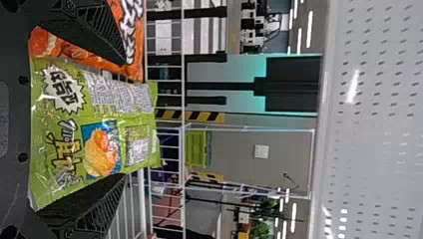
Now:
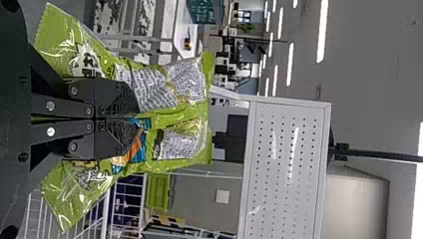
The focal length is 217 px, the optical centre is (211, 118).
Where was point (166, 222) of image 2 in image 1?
[205, 178]
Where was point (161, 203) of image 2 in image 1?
[198, 160]
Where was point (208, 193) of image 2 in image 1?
[245, 149]
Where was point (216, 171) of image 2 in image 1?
[255, 126]
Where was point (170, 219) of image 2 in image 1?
[209, 175]
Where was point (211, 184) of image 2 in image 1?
[249, 140]
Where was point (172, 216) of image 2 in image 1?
[210, 172]
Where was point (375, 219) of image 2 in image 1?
out of view
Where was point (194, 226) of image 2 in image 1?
[233, 181]
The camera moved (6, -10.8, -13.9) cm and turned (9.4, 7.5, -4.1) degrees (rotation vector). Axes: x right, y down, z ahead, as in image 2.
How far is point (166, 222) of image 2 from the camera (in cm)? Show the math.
Match in image 1: (205, 178)
Lens distortion: small
With the camera's turn undone = (205, 178) rotated by (-9.4, -7.5, 4.1) degrees = (169, 218)
Shift in y = 218 - 222 = -4 px, too small to triangulate
Estimated depth ≈ 221.1 cm
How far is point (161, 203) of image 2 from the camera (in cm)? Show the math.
Match in image 1: (198, 160)
Lens distortion: small
With the camera's turn undone = (198, 160) rotated by (-9.4, -7.5, 4.1) degrees = (163, 197)
Shift in y = 197 - 203 = -6 px, too small to triangulate
Estimated depth ≈ 189.1 cm
